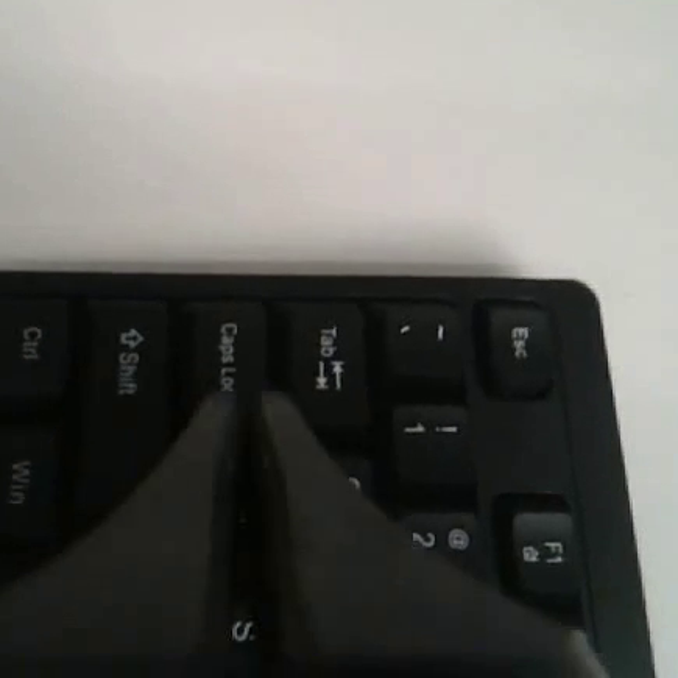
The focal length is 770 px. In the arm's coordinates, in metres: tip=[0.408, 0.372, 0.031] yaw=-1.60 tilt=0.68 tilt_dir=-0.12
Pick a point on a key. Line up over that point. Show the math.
Key: pixel (128, 421)
Spot straight below the gripper: (225, 495)
Error right in the picture: about -0.019 m
Error up in the picture: about 0.012 m
Picture right, in the arm's axes = (cos(yaw), sin(yaw)) = (cos(-1.60), sin(-1.60)) = (-0.029, -1.000)
Picture up, in the arm's axes = (-sin(yaw), cos(yaw)) = (1.000, -0.029)
Move = error right * picture right + error up * picture up = -0.019 * (-0.029, -1.000) + 0.012 * (1.000, -0.029) = (0.013, 0.019) m
New position = tip + move = (0.408, 0.372) + (0.013, 0.019) = (0.421, 0.391) m
Distance to move = sqrt(0.013^2 + 0.019^2) = 0.023 m
Lined up before the move (within 0.02 m)? 0.023 >= 0.02, so no
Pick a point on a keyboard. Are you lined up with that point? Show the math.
Keyboard: pixel (457, 393)
Spot straight below the gripper: (225, 495)
Error right in the picture: about 0.043 m
Error up in the picture: about 0.019 m
Picture right, in the arm's axes = (cos(yaw), sin(yaw)) = (cos(-1.60), sin(-1.60)) = (-0.029, -1.000)
Picture up, in the arm's axes = (-sin(yaw), cos(yaw)) = (1.000, -0.029)
Move = error right * picture right + error up * picture up = 0.043 * (-0.029, -1.000) + 0.019 * (1.000, -0.029) = (0.018, -0.044) m
New position = tip + move = (0.408, 0.372) + (0.018, -0.044) = (0.426, 0.328) m
Distance to move = sqrt(0.018^2 + (-0.044)^2) = 0.048 m
Lined up (within 0.02 m)? 0.048 >= 0.02, so no
